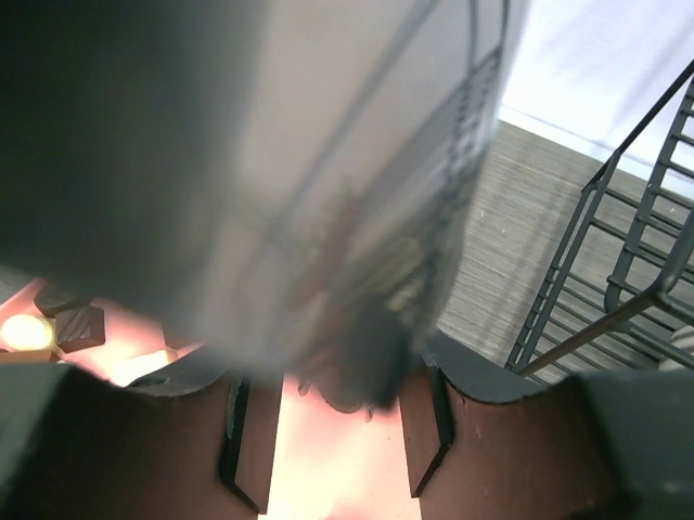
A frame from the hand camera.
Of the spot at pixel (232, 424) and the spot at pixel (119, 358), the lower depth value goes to the spot at pixel (232, 424).
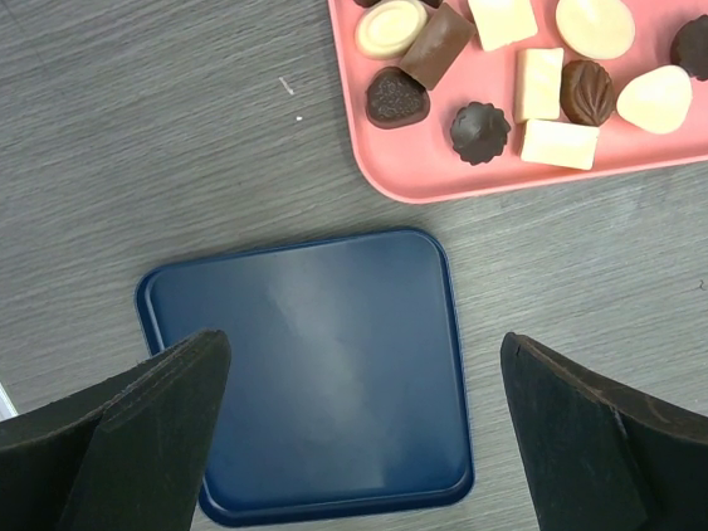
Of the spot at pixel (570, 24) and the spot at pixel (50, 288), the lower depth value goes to the spot at pixel (570, 24).
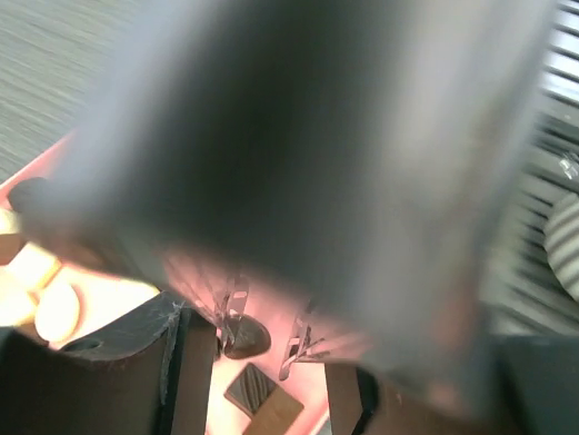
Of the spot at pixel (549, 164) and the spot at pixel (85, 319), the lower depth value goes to the spot at pixel (85, 319).
